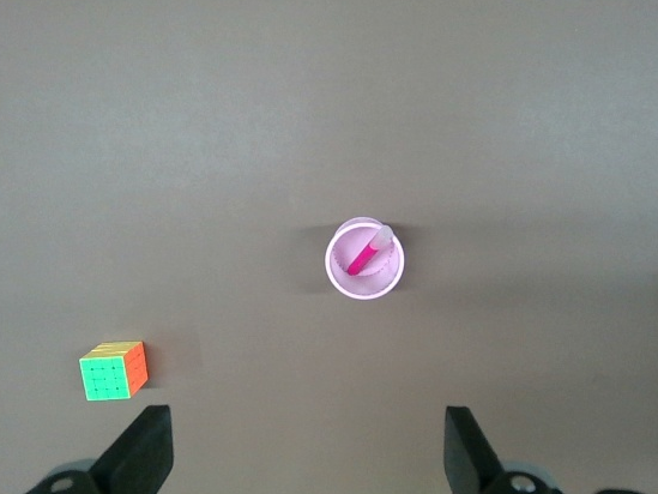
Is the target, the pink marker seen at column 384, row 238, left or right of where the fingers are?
right
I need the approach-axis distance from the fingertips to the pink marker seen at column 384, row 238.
39.3 cm
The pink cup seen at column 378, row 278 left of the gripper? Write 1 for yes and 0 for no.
0
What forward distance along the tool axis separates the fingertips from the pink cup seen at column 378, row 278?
43.6 cm
